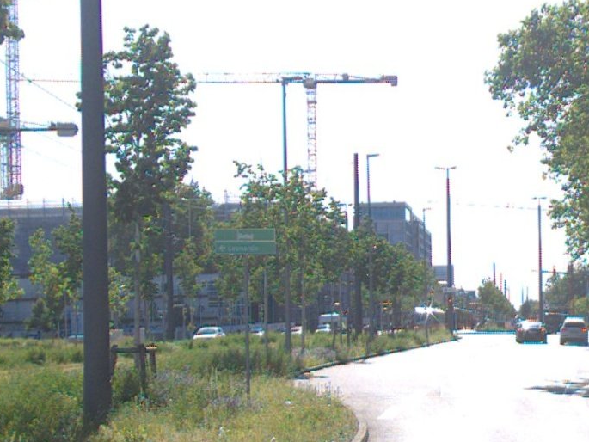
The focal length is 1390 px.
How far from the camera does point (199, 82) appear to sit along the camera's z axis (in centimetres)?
2276

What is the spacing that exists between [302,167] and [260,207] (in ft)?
25.5

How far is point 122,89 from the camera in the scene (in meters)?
22.4

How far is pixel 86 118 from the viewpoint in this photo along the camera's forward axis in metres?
19.5

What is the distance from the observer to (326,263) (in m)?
57.4

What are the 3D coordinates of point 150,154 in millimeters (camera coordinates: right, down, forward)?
(-2218, -977, 22386)

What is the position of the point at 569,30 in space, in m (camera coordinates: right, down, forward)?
(8.72, -5.82, 43.97)

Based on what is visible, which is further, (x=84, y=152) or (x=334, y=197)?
(x=334, y=197)

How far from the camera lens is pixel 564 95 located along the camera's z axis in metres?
44.1

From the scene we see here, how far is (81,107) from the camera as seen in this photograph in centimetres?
2278

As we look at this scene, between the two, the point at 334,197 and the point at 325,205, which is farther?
the point at 334,197

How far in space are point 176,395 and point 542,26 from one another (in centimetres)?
2537

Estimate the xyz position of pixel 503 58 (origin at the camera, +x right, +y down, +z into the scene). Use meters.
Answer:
(7.12, -5.31, 47.56)

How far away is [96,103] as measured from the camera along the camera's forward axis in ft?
64.2

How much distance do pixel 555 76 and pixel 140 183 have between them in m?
27.3

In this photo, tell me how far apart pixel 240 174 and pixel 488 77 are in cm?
1146

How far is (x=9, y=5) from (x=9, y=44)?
30cm

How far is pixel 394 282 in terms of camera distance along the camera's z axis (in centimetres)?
7827

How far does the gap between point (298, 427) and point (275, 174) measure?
22.6 meters

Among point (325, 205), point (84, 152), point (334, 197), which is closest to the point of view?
point (84, 152)

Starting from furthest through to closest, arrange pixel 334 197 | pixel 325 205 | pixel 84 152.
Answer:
pixel 334 197
pixel 325 205
pixel 84 152

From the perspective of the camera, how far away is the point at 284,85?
1740 inches
